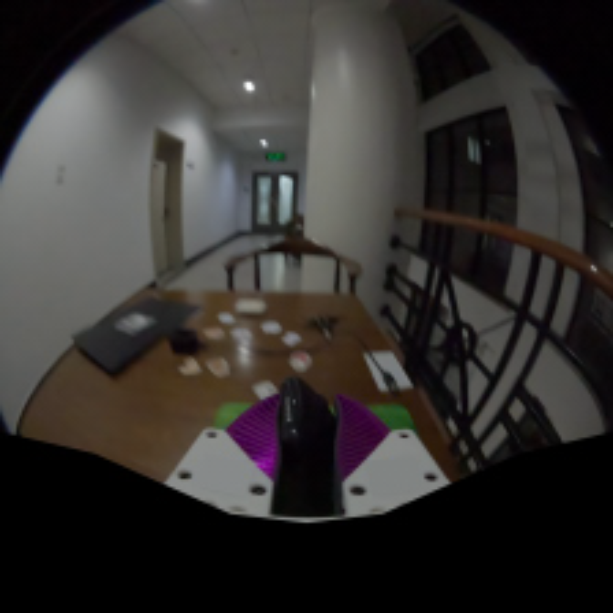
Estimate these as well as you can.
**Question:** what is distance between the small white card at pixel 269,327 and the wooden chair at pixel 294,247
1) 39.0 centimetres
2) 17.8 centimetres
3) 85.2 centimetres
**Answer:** 3

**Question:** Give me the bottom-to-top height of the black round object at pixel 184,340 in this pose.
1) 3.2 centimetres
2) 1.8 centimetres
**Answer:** 1

